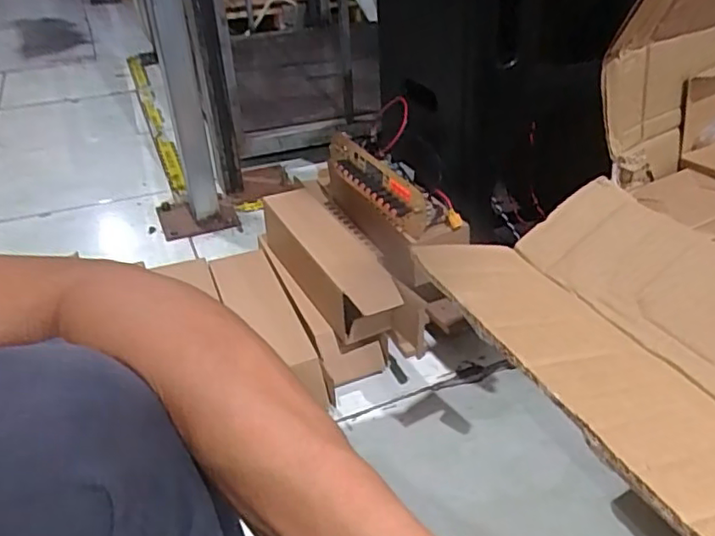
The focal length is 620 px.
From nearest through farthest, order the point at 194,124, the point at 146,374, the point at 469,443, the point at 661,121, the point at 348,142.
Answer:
the point at 146,374, the point at 661,121, the point at 469,443, the point at 348,142, the point at 194,124

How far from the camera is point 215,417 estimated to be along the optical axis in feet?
0.754

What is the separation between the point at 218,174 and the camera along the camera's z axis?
1.332 m

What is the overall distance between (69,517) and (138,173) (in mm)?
1351

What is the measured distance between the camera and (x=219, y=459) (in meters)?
0.225

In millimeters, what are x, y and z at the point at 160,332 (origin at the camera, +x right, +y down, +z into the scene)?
(-78, 25, 253)

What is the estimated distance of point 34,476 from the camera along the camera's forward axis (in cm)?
19.2

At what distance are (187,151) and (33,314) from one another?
1.058m

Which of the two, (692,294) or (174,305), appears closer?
(174,305)

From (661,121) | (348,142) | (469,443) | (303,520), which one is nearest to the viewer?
(303,520)

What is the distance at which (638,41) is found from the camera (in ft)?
1.536

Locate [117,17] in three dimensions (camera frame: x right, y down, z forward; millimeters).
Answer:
(-964, -1012, 2591)

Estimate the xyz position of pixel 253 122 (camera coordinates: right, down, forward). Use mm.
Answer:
(-277, -388, 1687)

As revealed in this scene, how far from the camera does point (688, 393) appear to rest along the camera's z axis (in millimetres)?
355

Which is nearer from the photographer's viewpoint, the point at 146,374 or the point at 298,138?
the point at 146,374

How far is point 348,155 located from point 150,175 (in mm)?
659

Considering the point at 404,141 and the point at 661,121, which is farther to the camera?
the point at 404,141

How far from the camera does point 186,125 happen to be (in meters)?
1.259

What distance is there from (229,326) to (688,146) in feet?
1.541

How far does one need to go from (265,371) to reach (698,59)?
47.2cm

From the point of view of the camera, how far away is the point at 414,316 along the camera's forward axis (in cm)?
81.7

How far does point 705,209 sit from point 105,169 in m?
1.374

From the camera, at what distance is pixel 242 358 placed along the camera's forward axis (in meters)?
0.248
